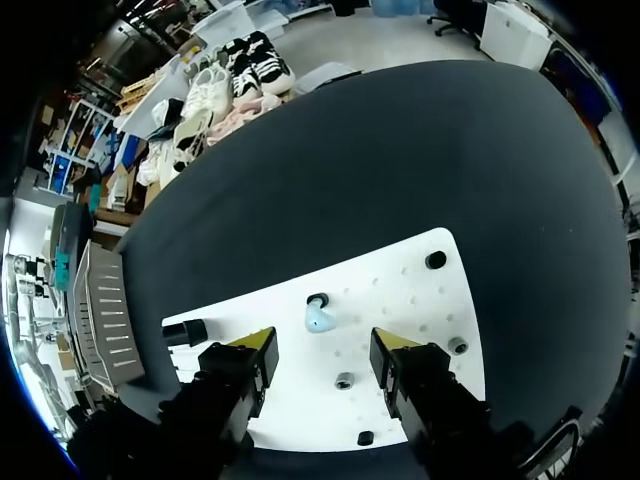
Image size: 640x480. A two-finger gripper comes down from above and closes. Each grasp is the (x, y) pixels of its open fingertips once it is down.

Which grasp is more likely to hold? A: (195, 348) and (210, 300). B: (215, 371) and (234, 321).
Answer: A

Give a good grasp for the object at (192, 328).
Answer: [[196, 351], [216, 303]]

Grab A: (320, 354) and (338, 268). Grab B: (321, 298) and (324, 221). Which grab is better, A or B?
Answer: A

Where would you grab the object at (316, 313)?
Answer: [[322, 352], [328, 269]]

